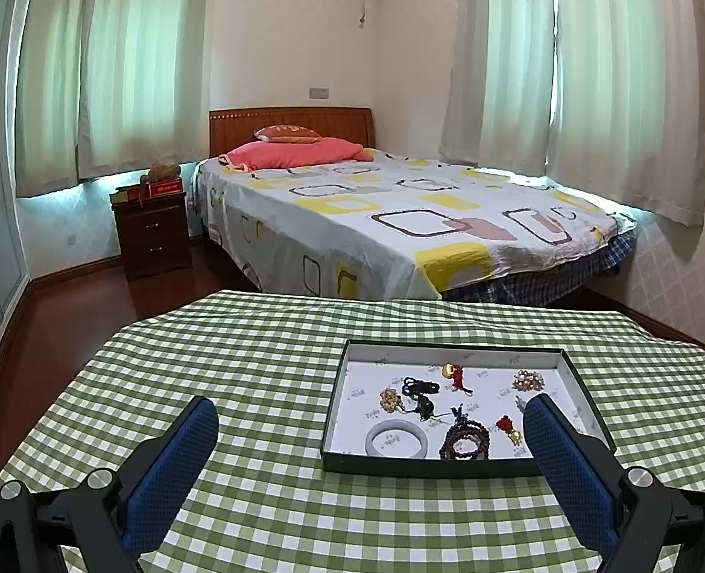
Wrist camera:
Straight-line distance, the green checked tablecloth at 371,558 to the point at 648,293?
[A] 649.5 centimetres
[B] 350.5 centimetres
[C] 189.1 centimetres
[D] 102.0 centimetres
[C] 189.1 centimetres
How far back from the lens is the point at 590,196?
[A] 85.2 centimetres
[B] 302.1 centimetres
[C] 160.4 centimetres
[C] 160.4 centimetres
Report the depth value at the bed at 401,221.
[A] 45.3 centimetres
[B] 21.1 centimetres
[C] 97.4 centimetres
[C] 97.4 centimetres
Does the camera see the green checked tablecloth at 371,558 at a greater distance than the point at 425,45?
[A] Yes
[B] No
[B] No
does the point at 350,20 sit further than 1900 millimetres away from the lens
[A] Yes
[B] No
[A] Yes
